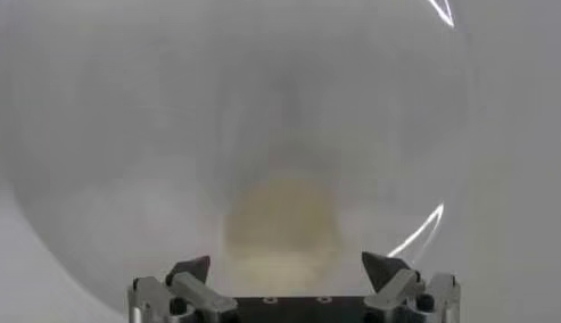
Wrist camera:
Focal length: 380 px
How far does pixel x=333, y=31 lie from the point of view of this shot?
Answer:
272 mm
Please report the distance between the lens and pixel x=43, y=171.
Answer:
217 mm
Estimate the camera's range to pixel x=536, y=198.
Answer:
340 mm
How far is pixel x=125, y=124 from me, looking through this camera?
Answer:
235 mm
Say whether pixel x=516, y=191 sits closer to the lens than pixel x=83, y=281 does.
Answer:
No
